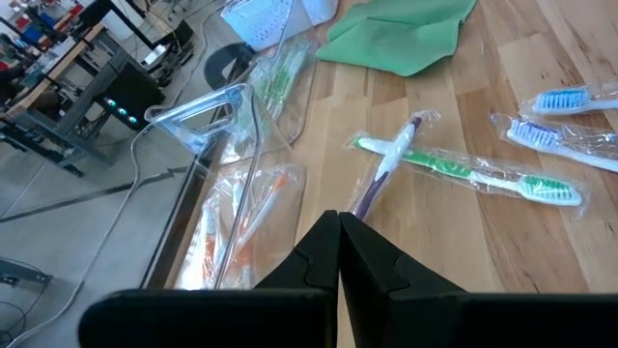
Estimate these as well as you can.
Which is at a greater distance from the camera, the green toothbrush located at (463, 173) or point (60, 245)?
point (60, 245)
